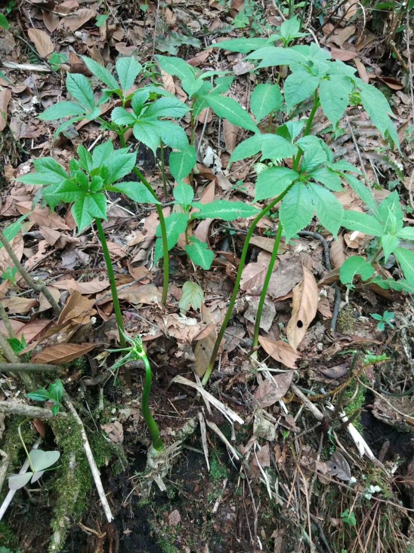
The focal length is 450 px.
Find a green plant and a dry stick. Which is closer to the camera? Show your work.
Green plant: at (302, 145), depth ≈ 53.5 cm
Dry stick: at (90, 459), depth ≈ 66.0 cm
Depths: 53.5 < 66.0
Answer: green plant
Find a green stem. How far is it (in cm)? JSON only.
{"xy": [238, 284], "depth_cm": 68.0}
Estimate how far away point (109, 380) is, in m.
0.738
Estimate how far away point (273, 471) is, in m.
0.729
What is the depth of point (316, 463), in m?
0.743
